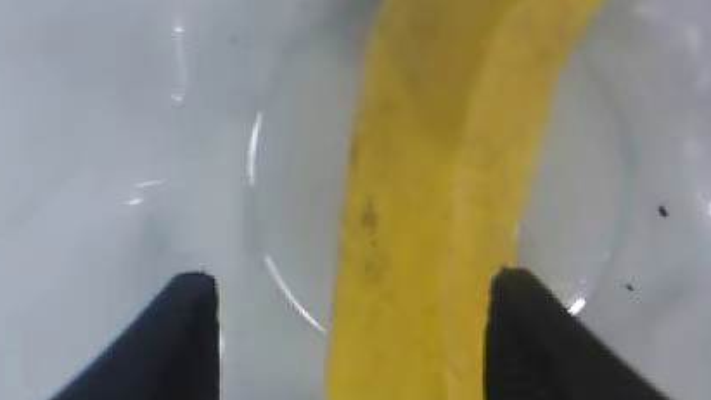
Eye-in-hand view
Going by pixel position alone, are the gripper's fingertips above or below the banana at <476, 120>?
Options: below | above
below
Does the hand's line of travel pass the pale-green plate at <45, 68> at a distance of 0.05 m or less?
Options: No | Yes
No
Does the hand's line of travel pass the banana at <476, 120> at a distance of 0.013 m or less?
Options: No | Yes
No
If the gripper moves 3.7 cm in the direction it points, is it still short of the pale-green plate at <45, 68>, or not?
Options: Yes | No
Yes
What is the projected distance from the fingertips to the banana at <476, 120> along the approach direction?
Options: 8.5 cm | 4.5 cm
4.5 cm
